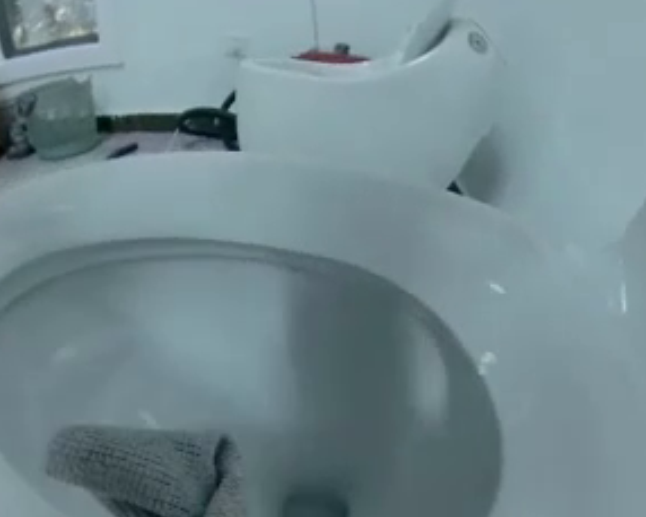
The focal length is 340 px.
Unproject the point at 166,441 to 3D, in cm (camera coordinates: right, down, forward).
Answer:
(-4.6, 5.3, 8.5)

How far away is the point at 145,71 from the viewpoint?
153.3 centimetres

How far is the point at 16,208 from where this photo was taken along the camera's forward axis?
187mm

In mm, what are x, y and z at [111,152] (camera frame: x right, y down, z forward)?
(-899, -544, 1428)

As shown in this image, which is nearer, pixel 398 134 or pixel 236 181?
pixel 236 181

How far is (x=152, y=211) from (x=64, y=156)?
161.1cm

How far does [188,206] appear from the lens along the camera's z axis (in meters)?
0.226

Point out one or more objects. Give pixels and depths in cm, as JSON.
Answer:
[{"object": "grey cloth", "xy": [166, 477], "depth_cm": 7.7}]

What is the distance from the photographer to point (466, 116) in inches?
33.85

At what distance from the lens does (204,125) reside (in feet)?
5.061

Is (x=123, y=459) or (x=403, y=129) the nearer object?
(x=123, y=459)

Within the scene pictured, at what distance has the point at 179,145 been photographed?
1529 millimetres

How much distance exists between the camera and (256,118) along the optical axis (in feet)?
3.154

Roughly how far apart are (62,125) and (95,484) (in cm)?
180.6

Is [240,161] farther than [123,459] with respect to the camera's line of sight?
Yes

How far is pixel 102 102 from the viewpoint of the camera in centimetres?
157.7

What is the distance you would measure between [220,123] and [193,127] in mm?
127

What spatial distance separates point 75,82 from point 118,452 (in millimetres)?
1917
